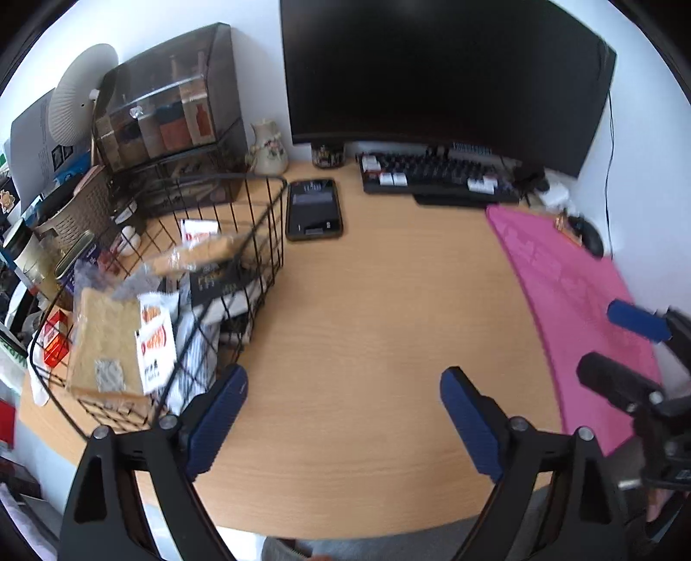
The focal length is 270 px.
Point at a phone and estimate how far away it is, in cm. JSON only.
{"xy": [314, 209], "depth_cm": 37.7}
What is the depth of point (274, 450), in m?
0.20
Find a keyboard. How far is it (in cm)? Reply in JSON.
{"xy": [436, 181], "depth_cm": 41.0}
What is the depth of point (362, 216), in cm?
38.1
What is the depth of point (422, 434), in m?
0.21
